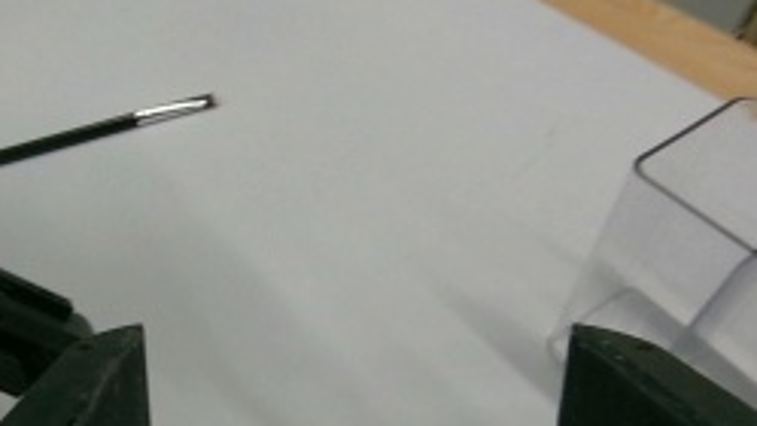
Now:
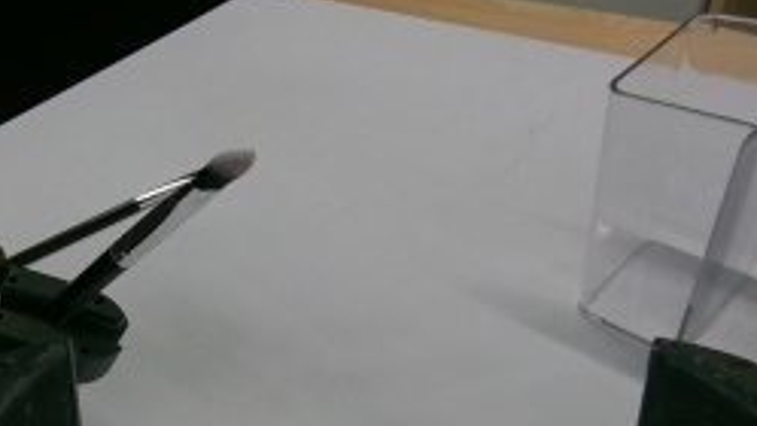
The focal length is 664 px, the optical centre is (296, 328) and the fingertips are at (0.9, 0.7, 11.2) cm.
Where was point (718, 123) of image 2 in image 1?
[722, 237]
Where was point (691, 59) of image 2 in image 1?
[717, 149]
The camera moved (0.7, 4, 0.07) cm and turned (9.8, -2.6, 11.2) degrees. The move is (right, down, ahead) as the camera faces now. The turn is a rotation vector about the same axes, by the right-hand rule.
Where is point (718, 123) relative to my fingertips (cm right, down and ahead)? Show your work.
Match in image 1: (722, 237)
Lens distortion: small
Corrected for the turn = (722, 237) rotated by (-9.8, 2.6, -11.2) degrees = (741, 265)
Parallax in y = 265 - 123 = 142 px
Pixels from centre = 265 - 328 = -63 px
Depth = (focal length * move down - pixels from centre * move ahead) / parallax = (664 * 4 - (-63) * 0.07) / 142 = (2656 - (-4.41)) / 142 = 2660.41 / 142 = 18.7 cm
Right of the camera = (x - centre x) * depth / focal length = (718 - 296) * 18.7 / 664 = 11.9 cm
Down from the camera = (y - centre y) * depth / focal length = (123 - 328) * 18.7 / 664 = -5.8 cm
Offset = (right, down, depth) - fingertips = (11.9, -5.8, 18.7) - (0.9, 0.7, 11.2) = (11.0, -6.5, 7.5) cm
Between the fingers? no
